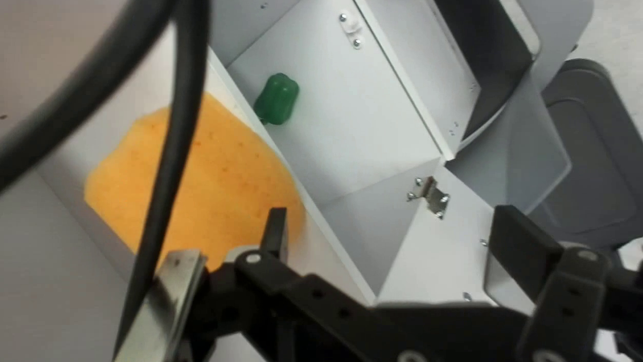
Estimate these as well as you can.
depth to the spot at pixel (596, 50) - 100.7 centimeters
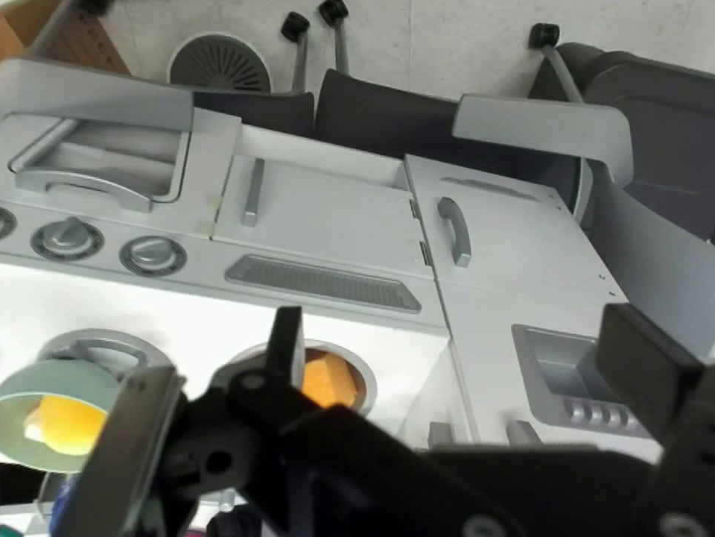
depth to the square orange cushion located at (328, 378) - 50.8 centimeters
